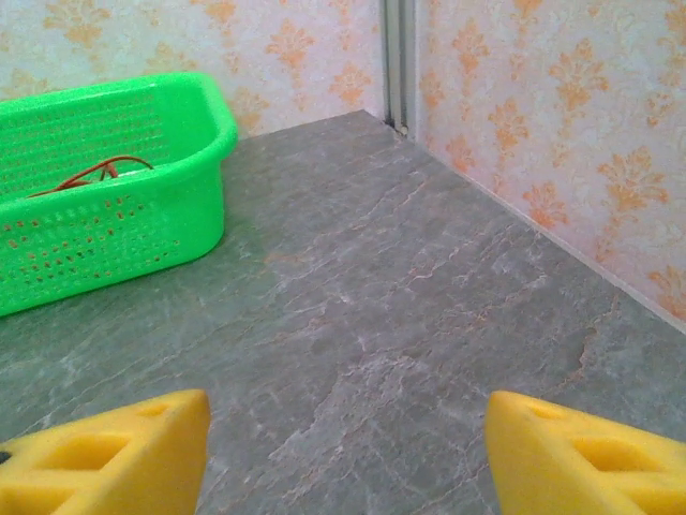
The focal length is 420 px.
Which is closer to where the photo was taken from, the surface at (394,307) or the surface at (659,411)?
The surface at (659,411)
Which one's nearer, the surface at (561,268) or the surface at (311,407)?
The surface at (311,407)
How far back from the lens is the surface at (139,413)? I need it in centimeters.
7.9 centimetres
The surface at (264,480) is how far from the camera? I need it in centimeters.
20.4 centimetres
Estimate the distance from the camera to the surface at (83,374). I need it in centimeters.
26.5 centimetres
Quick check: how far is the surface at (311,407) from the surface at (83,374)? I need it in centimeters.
15.3 centimetres
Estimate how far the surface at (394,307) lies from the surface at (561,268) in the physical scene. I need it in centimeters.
12.5 centimetres
